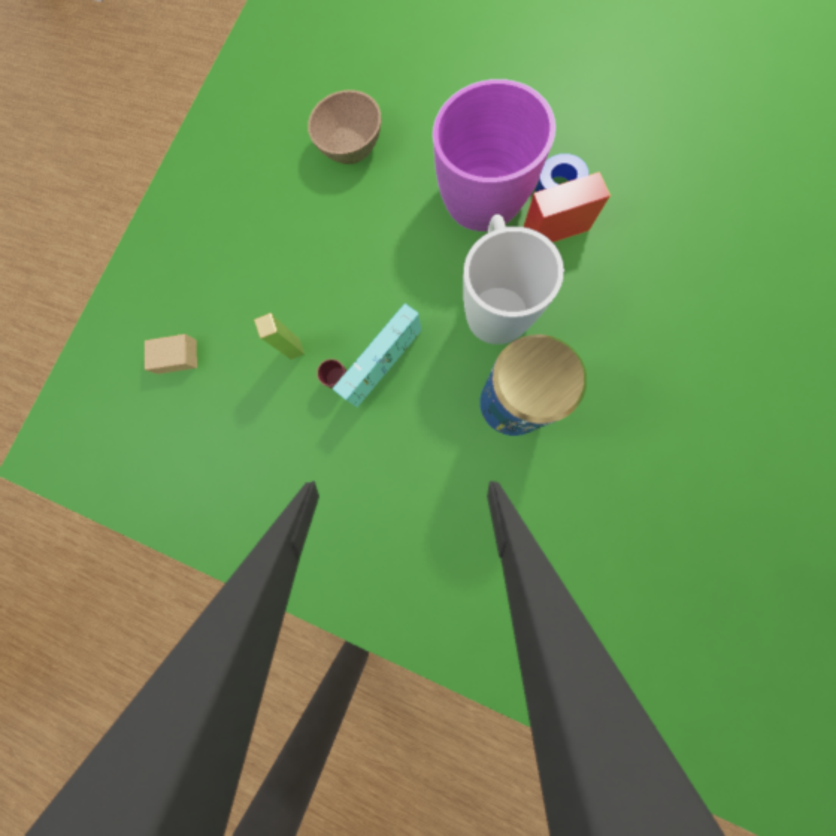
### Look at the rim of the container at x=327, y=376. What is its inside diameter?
2.9cm

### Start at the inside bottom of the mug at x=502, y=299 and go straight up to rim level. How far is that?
8.4cm

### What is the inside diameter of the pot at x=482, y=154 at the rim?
11.1cm

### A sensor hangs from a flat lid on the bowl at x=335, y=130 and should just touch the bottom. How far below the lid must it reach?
2.7cm

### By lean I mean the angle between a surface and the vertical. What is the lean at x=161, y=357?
89°

